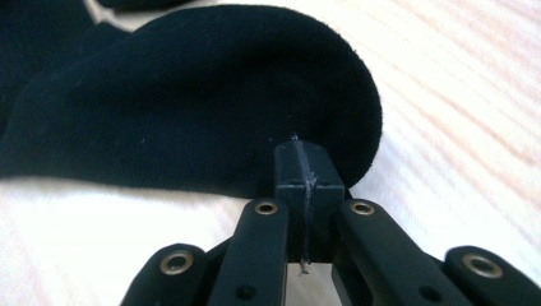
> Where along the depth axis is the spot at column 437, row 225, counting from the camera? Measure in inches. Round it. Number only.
4
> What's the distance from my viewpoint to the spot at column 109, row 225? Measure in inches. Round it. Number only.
4
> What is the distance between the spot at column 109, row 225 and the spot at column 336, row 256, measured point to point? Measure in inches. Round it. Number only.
3
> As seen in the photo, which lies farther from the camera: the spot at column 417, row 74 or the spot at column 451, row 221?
spot at column 417, row 74
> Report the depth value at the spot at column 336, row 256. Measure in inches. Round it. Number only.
3
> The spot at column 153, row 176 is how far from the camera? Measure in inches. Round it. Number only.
4
